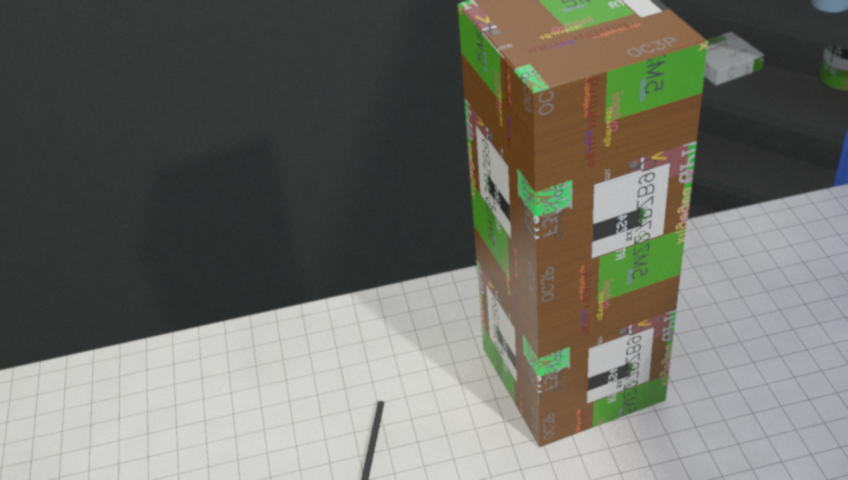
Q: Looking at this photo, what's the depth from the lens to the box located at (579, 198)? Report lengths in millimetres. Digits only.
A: 380
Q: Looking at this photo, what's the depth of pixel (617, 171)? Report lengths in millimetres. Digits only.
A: 378
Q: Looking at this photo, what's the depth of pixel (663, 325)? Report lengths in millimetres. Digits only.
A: 450
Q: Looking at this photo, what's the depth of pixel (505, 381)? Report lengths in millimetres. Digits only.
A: 500
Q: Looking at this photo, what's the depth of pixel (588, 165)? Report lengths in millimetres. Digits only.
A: 371
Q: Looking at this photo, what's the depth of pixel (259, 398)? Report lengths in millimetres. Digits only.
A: 514
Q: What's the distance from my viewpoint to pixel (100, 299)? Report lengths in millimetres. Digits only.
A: 951
